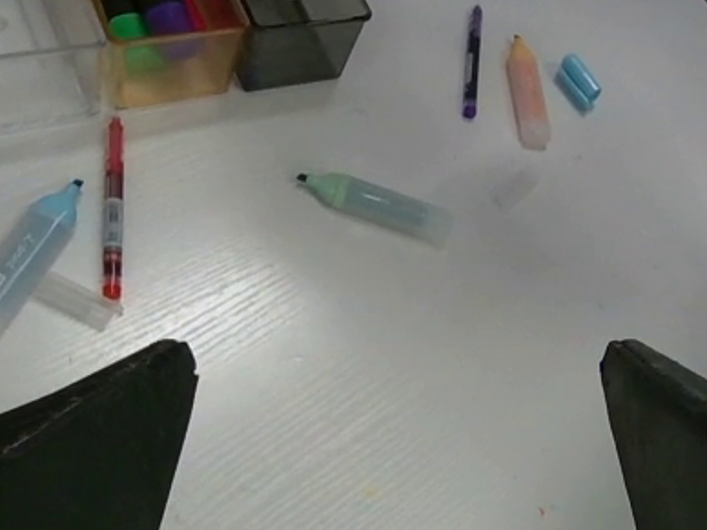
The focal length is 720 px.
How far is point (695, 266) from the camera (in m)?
0.55
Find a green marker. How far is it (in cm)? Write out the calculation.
Pixel: (348, 193)
Edge pixels: (297, 176), (448, 230)
Size in the image = √((448 - 297)² + (230 - 176)²) = 160 px
Physical size ≈ 10.3 cm
Depth = focal length · physical size / size in the image = 720 · 10.3 / 160 = 46.4 cm
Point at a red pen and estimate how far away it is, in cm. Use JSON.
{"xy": [113, 183], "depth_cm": 39.9}
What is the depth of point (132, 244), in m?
0.40
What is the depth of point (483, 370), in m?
0.44
